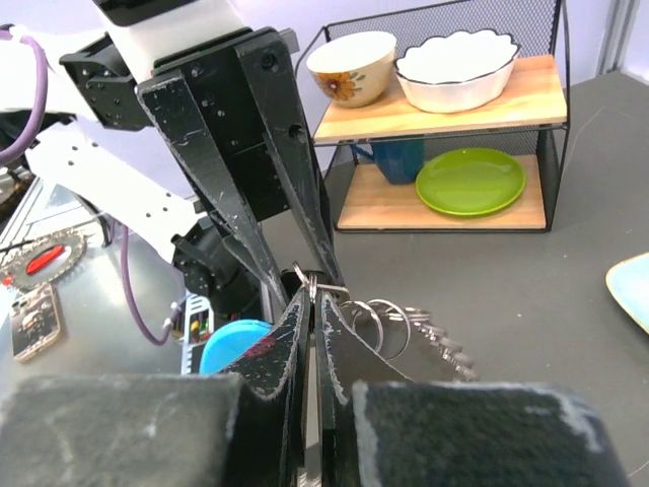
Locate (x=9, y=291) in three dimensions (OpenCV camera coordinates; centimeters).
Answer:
(-58.1, 8.3, 72.5)

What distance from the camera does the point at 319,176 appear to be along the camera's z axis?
0.211 m

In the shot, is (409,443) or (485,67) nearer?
(409,443)

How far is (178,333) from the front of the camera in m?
0.560

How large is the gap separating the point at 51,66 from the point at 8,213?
113.3cm

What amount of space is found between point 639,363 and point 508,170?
296 millimetres

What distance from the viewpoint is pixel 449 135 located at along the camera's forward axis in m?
0.452

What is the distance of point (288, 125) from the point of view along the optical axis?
0.178 m

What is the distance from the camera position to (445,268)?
20.55 inches

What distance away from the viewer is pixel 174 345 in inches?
21.52

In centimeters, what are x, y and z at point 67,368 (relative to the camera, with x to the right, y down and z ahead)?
(-36.8, 17.5, 56.3)

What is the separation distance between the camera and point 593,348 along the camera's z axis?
40.5 centimetres

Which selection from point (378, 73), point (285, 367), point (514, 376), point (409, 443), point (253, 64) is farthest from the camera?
point (378, 73)

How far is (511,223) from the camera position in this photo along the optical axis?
52.8 cm

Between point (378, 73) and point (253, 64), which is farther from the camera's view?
point (378, 73)

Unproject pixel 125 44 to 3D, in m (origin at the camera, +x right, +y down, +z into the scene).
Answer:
(-0.082, -0.084, 0.162)

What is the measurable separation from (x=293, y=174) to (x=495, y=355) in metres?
0.350

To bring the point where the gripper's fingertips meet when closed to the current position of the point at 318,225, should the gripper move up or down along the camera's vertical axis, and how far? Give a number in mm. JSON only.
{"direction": "up", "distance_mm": 30}

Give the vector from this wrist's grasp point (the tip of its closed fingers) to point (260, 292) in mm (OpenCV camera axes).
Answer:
(-86, 44, 408)

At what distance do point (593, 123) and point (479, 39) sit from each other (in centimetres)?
29.8

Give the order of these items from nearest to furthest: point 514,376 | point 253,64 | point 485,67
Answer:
point 253,64 < point 514,376 < point 485,67

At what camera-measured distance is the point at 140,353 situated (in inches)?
21.68

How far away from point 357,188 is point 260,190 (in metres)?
0.470

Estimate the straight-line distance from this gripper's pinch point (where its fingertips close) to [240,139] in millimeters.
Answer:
87

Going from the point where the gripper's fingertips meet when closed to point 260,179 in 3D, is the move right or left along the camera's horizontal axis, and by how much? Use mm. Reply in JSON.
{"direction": "left", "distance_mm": 29}

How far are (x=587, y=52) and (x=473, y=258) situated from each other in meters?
0.549

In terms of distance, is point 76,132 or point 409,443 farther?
point 76,132
